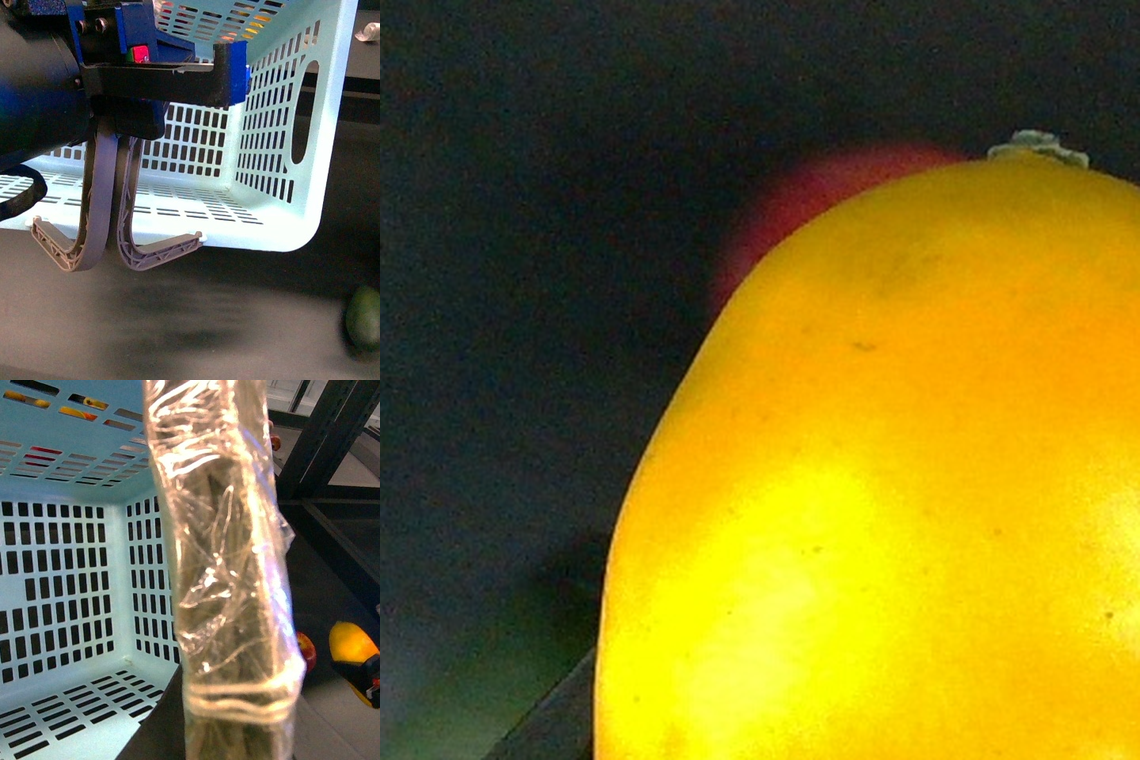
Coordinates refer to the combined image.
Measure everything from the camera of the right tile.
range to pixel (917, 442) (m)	0.064
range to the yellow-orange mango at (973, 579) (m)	0.061
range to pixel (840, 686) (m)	0.061
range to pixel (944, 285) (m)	0.068
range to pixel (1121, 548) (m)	0.061
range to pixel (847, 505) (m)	0.063
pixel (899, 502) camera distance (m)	0.063
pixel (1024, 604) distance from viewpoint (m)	0.061
